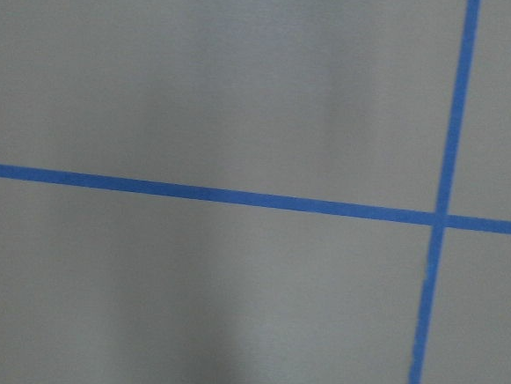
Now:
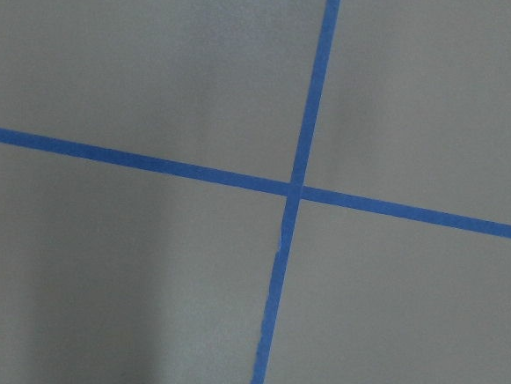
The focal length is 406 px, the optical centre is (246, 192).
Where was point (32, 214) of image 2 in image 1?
[180, 257]
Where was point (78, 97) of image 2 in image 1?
[215, 146]
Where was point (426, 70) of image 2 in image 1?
out of view
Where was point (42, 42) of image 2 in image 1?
[179, 99]
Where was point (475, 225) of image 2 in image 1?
out of view
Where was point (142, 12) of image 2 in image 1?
[268, 61]
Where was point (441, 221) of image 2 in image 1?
out of view
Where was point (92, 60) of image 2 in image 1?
[225, 110]
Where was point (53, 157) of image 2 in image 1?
[196, 203]
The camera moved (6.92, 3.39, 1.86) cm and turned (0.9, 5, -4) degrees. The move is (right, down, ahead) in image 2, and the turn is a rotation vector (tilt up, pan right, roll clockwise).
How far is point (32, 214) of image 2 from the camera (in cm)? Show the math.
In image 1: (180, 257)
Lens distortion: small
With the camera's turn undone = (180, 257) rotated by (-0.9, -5, 4) degrees = (138, 259)
Parallax in x = 138 - 32 = 106 px
Pixels from centre = 138 - 246 = -108 px
Depth = (focal length · move right - pixels from centre · move ahead) / parallax = (406 · 6.92 - (-108) · 1.86) / 106 = (2809.52 - (-200.88)) / 106 = 3010.4 / 106 = 28.4 cm
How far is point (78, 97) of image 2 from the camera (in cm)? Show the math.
In image 1: (215, 146)
Lens distortion: small
With the camera's turn undone = (215, 146) rotated by (-0.9, -5, 4) degrees = (182, 149)
Parallax in x = 182 - 78 = 104 px
Pixels from centre = 182 - 246 = -64 px
Depth = (focal length · move right - pixels from centre · move ahead) / parallax = (406 · 6.92 - (-64) · 1.86) / 104 = (2809.52 - (-119.04)) / 104 = 2928.56 / 104 = 28.2 cm
